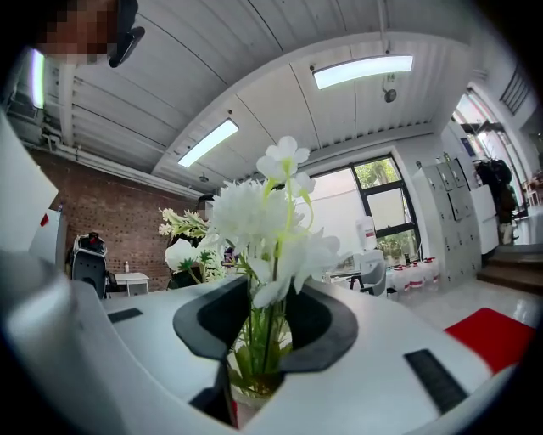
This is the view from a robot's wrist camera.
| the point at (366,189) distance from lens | 2.18 metres. |
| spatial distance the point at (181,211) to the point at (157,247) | 1.03 metres. |
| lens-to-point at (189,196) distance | 2.94 metres. |
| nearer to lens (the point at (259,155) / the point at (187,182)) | The point at (259,155). |
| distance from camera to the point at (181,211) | 2.82 metres. |
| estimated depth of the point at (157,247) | 2.13 metres. |
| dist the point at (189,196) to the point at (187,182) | 0.39 metres. |
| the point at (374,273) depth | 1.16 metres. |
